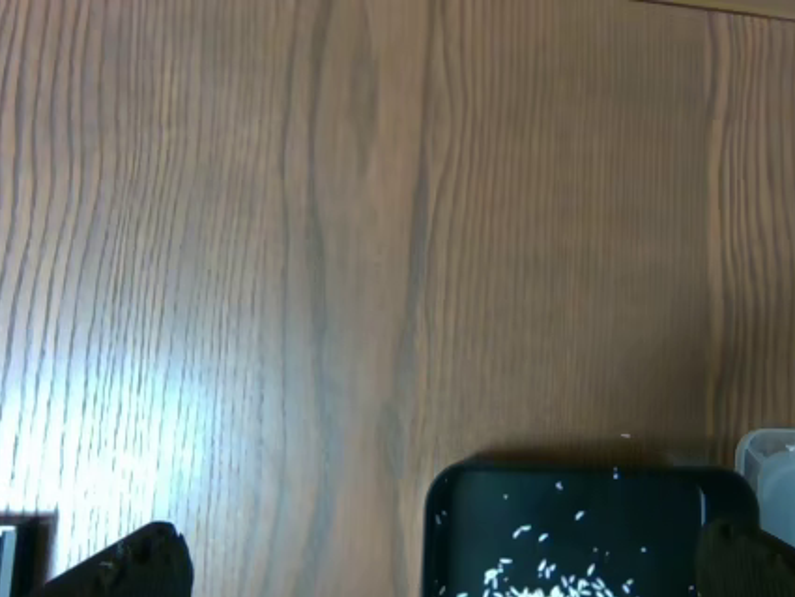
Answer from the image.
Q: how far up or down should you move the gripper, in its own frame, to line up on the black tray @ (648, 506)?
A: Shift 18.3 cm down.
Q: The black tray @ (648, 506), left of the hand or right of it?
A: Confirmed: right.
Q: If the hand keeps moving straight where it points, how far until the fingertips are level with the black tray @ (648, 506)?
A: Around 21.8 cm to go.
